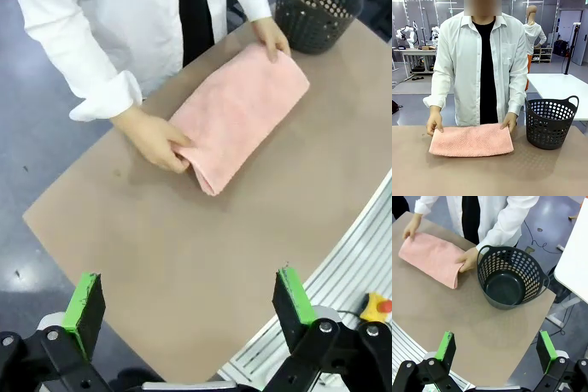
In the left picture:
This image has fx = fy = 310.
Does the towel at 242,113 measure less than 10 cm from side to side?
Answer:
no
